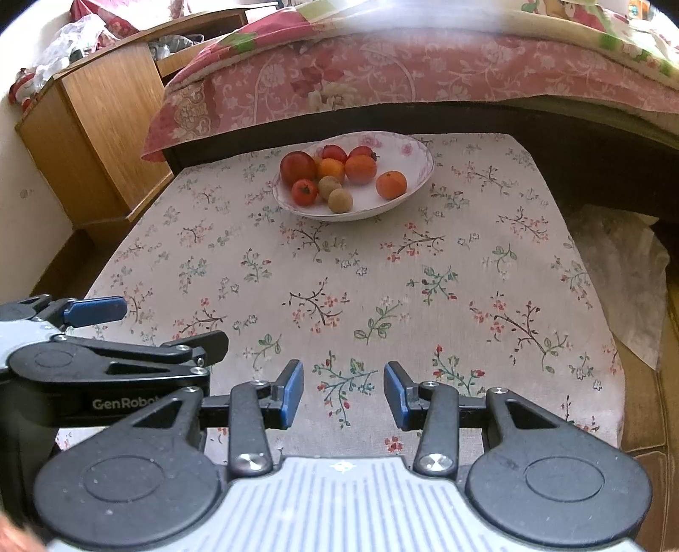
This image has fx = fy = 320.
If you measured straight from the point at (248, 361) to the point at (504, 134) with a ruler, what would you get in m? 0.441 m
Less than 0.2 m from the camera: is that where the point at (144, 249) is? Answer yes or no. No
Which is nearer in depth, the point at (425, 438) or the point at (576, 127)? The point at (425, 438)
